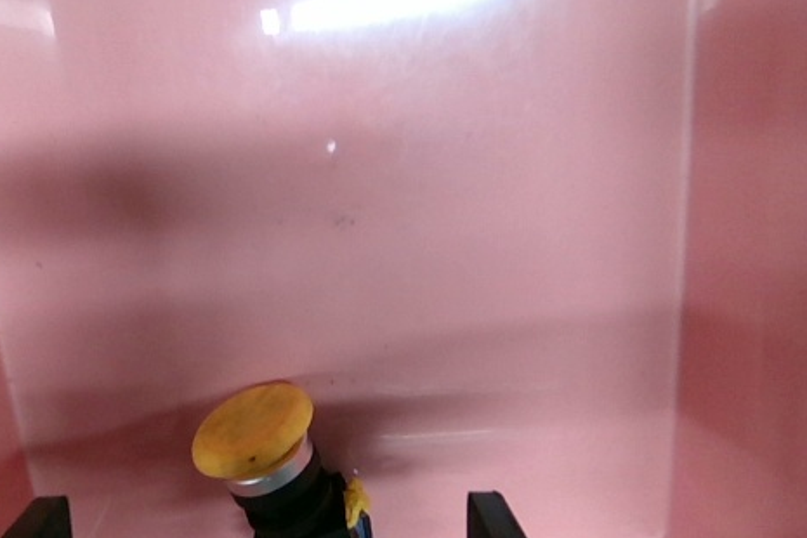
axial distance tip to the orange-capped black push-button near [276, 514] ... 0.033 m
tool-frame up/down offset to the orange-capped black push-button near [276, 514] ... 0.019 m down
